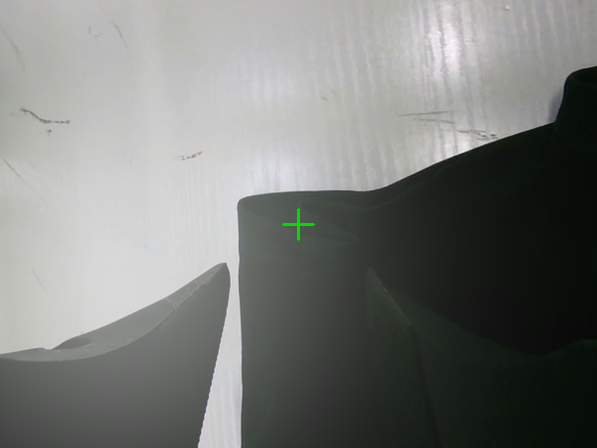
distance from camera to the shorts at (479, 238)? 5.1 inches
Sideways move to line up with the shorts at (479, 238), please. 2.5 inches right
